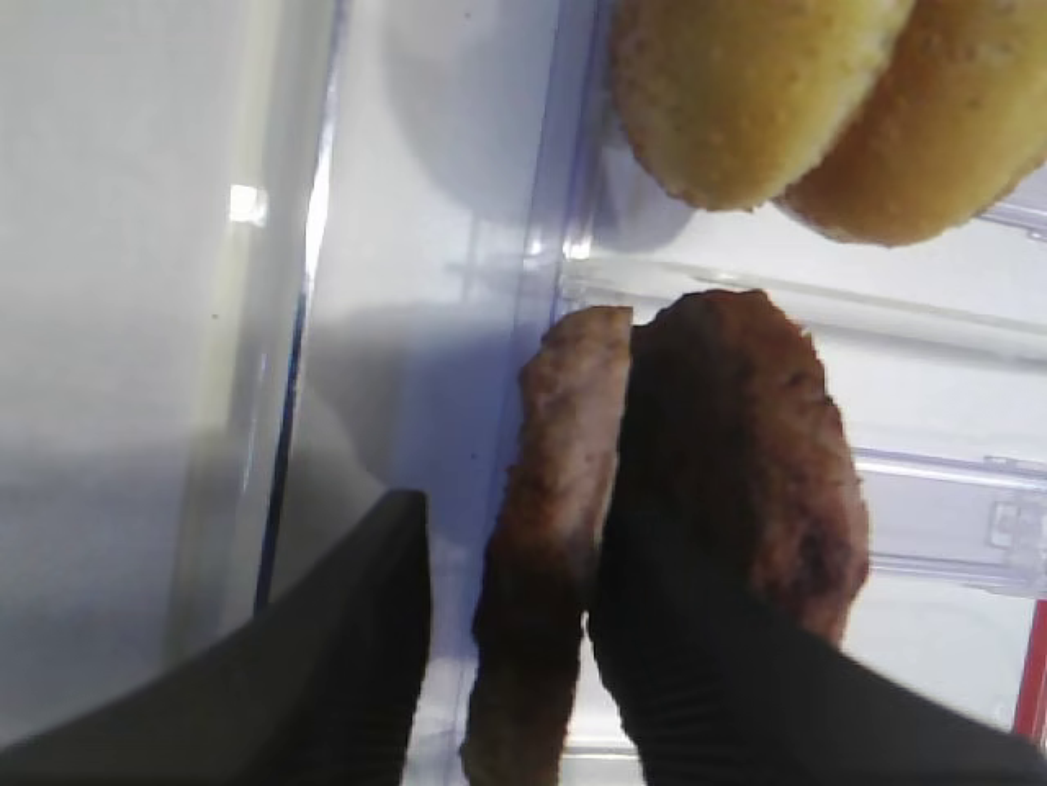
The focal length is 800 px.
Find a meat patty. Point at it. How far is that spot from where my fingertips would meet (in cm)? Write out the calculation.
Where the fingertips would meet: at (525, 532), depth ~ 12.2 cm
Meat patty: at (540, 560), depth ~ 10.6 cm
Ahead = object depth - fingertip depth = 10.6 - 12.2 = -1.6 cm
Right of the fingertips ~ 0.2 cm
Down from the fingertips ~ 0.0 cm
Total distance = sqrt(ahead**2 + right**2 + down**2) = sqrt((-1.6)**2 + 0.2**2 + 0.0**2) = 1.6 cm
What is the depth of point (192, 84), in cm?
17.3
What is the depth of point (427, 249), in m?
0.19
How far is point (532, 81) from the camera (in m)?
0.19
